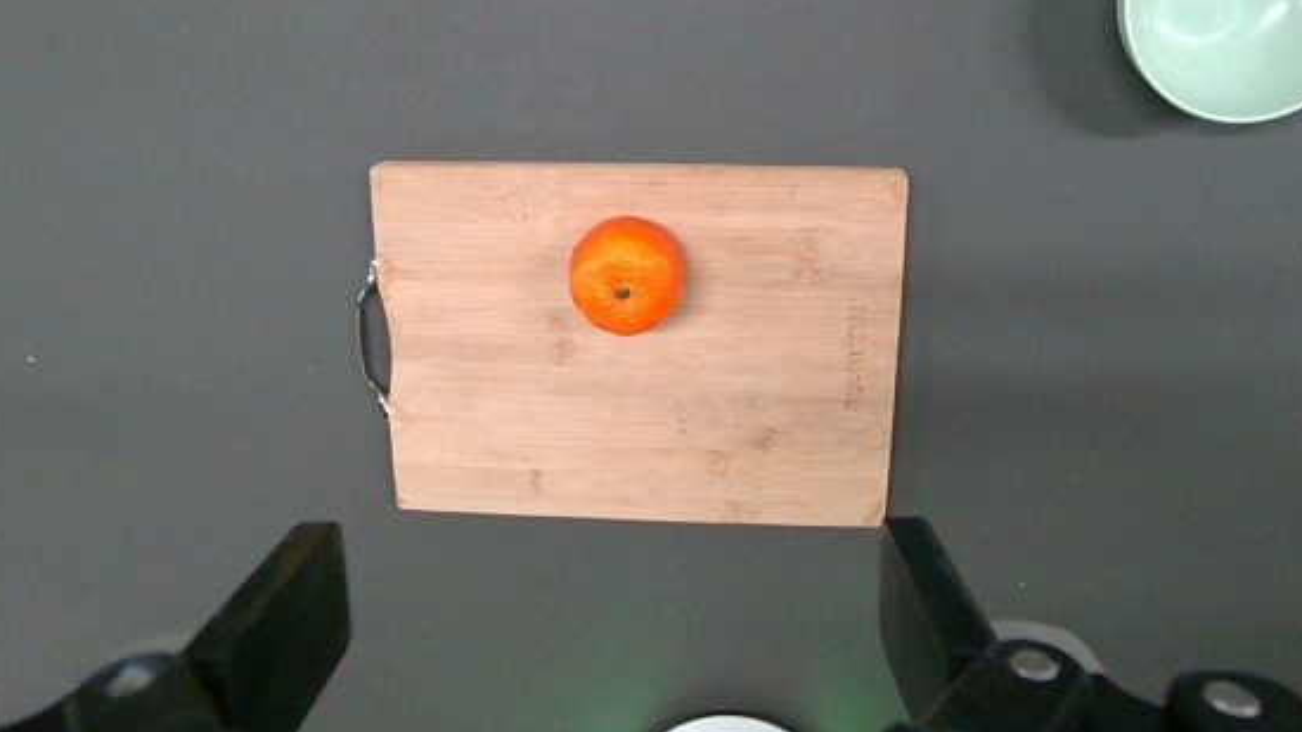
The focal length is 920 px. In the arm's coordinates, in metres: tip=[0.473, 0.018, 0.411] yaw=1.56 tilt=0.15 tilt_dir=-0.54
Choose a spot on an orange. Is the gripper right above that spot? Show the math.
Orange: at (626, 278)
Going straight down, the gripper lands at: (707, 192)
Error right in the picture: about -0.044 m
Error up in the picture: about -0.039 m
Picture right, in the arm's axes = (cos(yaw), sin(yaw)) = (cos(1.56), sin(1.56)) = (0.011, 1.000)
Picture up, in the arm's axes = (-sin(yaw), cos(yaw)) = (-1.000, 0.011)
Move = error right * picture right + error up * picture up = -0.044 * (0.011, 1.000) + (-0.039) * (-1.000, 0.011) = (0.039, -0.044) m
New position = tip + move = (0.473, 0.018) + (0.039, -0.044) = (0.512, -0.026) m
Distance to move = sqrt(0.039^2 + (-0.044)^2) = 0.059 m
Lined up (within 0.02 m)? 0.059 >= 0.02, so no
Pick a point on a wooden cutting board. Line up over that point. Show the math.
Wooden cutting board: at (737, 413)
Going straight down, the gripper lands at: (707, 192)
Error right in the picture: about 0.018 m
Error up in the picture: about -0.145 m
Picture right, in the arm's axes = (cos(yaw), sin(yaw)) = (cos(1.56), sin(1.56)) = (0.011, 1.000)
Picture up, in the arm's axes = (-sin(yaw), cos(yaw)) = (-1.000, 0.011)
Move = error right * picture right + error up * picture up = 0.018 * (0.011, 1.000) + (-0.145) * (-1.000, 0.011) = (0.145, 0.016) m
New position = tip + move = (0.473, 0.018) + (0.145, 0.016) = (0.618, 0.034) m
Distance to move = sqrt(0.145^2 + 0.016^2) = 0.146 m
Lined up to begin with (within 0.02 m)? 0.146 >= 0.02, so no
